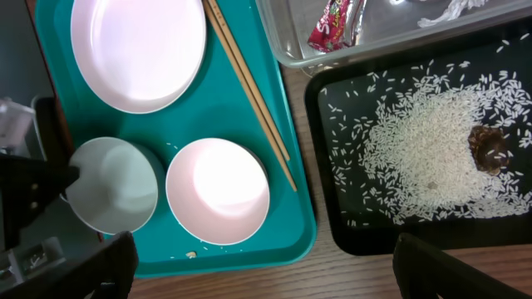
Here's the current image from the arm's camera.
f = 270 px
Q: If the camera had to face away from the black tray @ (460, 232), which way would it rotate, left or right?
A: left
Q: Dragging the black tray @ (460, 232) to the right in the image: toward the centre or away from the centre?
A: away from the centre
